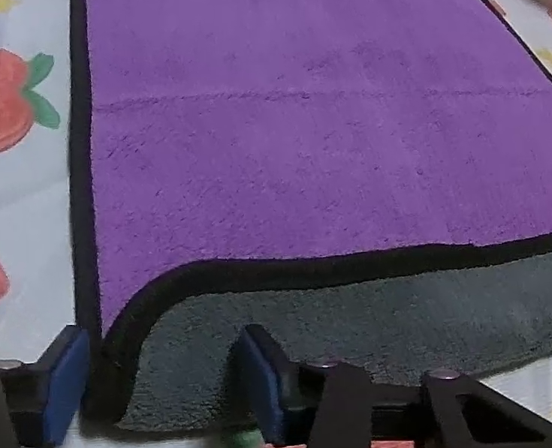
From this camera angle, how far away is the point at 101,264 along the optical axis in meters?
0.19

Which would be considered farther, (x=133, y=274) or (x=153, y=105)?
(x=153, y=105)

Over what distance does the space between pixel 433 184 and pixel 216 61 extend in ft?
0.40

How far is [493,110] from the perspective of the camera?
0.961ft

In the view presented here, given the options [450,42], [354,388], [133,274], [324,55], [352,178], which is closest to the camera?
[354,388]

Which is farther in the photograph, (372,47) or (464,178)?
(372,47)

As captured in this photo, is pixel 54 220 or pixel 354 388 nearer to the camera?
pixel 354 388

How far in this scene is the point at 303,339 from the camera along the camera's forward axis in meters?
0.17

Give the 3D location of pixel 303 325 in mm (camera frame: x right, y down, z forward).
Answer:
(9, 31, 168)

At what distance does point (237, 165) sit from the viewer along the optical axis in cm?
23.0

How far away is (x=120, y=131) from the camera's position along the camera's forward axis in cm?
23.0

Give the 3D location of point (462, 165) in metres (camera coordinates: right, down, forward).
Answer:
(0.091, -0.027, 0.259)

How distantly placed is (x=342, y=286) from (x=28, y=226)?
0.387ft

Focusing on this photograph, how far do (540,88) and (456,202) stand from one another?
13.6 centimetres

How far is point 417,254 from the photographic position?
19.3cm

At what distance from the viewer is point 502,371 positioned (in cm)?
20.0

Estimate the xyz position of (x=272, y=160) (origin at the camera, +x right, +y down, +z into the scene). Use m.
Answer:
(-0.001, -0.026, 0.236)

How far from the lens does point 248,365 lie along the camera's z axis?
13.5 centimetres

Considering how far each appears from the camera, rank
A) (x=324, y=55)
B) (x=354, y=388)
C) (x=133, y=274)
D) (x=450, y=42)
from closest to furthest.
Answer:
(x=354, y=388) < (x=133, y=274) < (x=324, y=55) < (x=450, y=42)

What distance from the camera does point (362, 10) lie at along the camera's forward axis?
12.92 inches

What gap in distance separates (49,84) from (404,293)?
0.19m

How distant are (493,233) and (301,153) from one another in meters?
0.09

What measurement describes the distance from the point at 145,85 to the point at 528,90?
0.23 m
